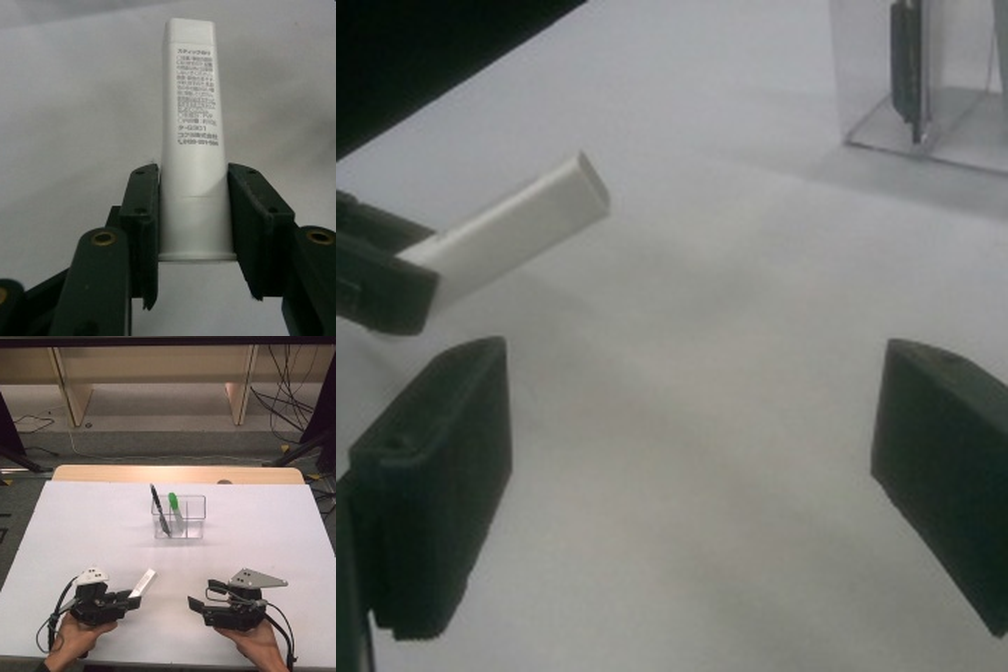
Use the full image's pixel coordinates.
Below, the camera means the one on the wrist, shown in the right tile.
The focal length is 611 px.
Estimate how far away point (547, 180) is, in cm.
18.2
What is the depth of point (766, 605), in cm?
16.0
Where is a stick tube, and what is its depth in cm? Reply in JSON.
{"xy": [513, 228], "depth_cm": 18.8}
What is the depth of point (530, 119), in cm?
41.6
